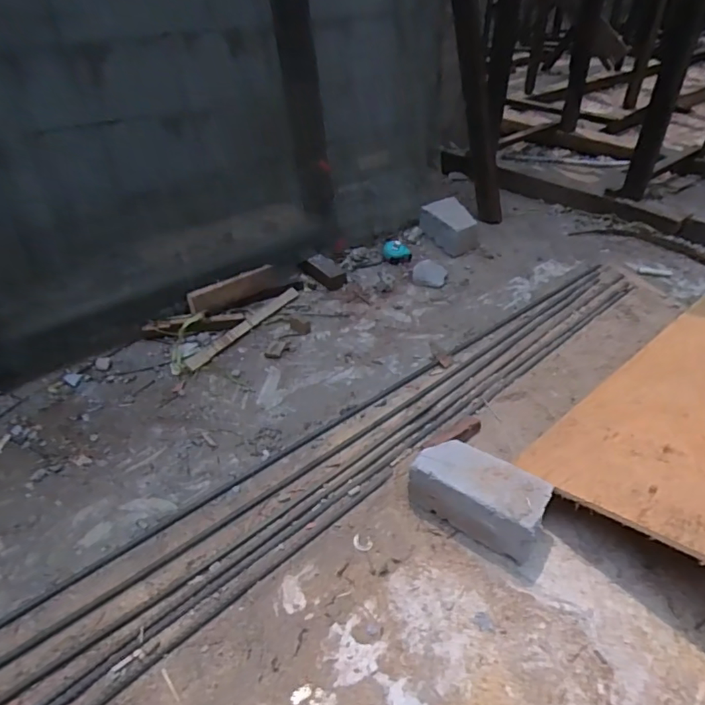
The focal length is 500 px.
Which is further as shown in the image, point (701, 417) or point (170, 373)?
point (170, 373)

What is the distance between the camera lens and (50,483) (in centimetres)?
94.2

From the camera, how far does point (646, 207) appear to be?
1.72 m

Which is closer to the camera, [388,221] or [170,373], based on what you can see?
[170,373]

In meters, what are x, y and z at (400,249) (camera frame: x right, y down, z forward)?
(0.151, -0.325, 1.589)

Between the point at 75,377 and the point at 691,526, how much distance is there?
1.23 meters

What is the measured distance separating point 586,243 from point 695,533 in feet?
4.04

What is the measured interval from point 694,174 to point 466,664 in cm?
228.8

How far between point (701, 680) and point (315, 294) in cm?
115.0

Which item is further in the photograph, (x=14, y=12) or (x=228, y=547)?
(x=14, y=12)

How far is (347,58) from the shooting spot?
1560 millimetres

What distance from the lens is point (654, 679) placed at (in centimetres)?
66.3

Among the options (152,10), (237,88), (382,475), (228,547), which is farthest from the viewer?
(237,88)

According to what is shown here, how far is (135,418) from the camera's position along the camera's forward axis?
3.500ft

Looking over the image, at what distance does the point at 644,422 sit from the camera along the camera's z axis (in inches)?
35.31

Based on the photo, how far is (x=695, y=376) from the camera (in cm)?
99.0

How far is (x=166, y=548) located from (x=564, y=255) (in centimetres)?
142.9

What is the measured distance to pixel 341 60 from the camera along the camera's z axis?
5.040ft

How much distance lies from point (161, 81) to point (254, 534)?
4.642 ft

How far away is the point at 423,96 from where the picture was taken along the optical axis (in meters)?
2.07

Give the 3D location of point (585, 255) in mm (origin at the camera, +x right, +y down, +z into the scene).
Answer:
(751, -313, 1629)

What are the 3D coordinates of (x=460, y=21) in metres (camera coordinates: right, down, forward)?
(0.337, -1.029, 1.570)

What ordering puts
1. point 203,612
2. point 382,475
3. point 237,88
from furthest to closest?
1. point 237,88
2. point 382,475
3. point 203,612
